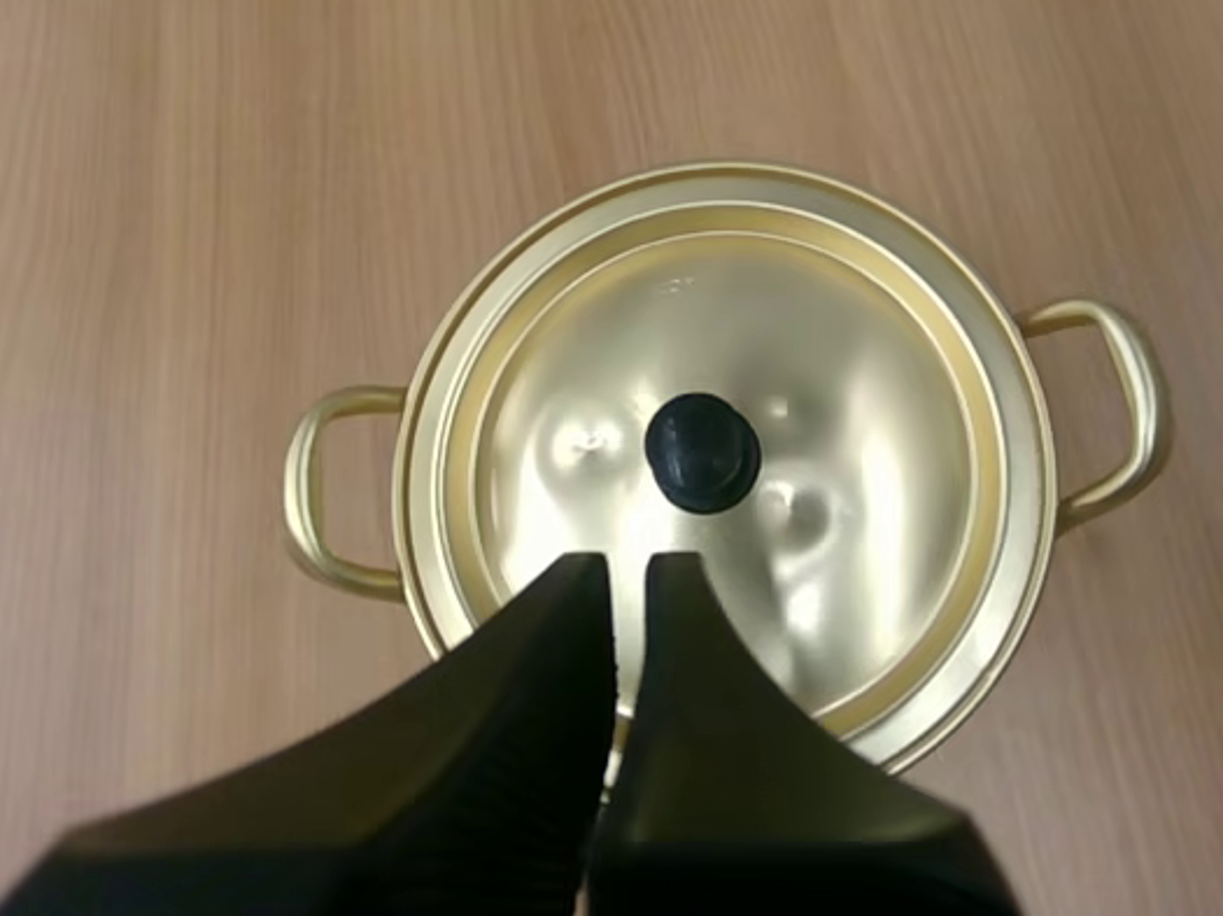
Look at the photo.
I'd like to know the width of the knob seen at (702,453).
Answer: 3.0 centimeters
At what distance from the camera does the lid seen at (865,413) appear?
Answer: 24.2 centimeters
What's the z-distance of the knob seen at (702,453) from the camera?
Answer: 21.1 centimeters
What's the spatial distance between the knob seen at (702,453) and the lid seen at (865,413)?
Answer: 5.3 centimeters
